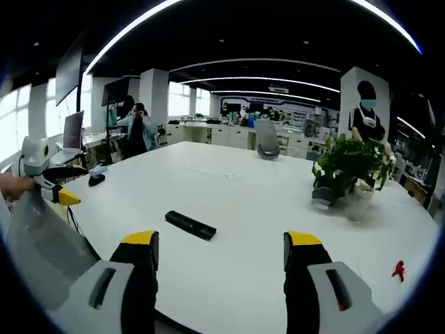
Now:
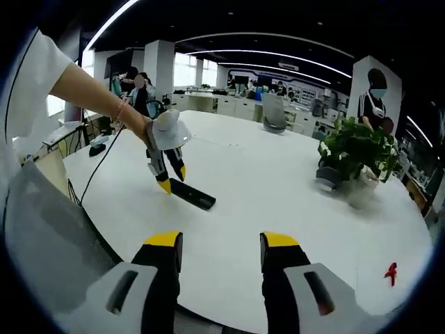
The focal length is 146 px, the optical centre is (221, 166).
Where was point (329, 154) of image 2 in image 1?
[323, 174]
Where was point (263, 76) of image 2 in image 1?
[254, 102]
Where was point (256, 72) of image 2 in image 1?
[248, 98]
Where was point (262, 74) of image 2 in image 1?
[254, 99]
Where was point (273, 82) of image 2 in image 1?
[265, 107]
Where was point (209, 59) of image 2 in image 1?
[202, 88]
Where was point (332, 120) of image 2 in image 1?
[325, 137]
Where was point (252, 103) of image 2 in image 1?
[245, 130]
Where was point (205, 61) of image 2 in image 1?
[198, 90]
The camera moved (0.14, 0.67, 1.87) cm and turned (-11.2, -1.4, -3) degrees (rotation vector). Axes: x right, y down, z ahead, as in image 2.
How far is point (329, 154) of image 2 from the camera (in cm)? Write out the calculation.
In image 1: (323, 174)
Lens distortion: too large to triangulate
Depth ≈ 47.5 cm
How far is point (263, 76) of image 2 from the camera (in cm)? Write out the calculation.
In image 1: (254, 102)
Lens distortion: too large to triangulate
Depth ≈ 458.0 cm
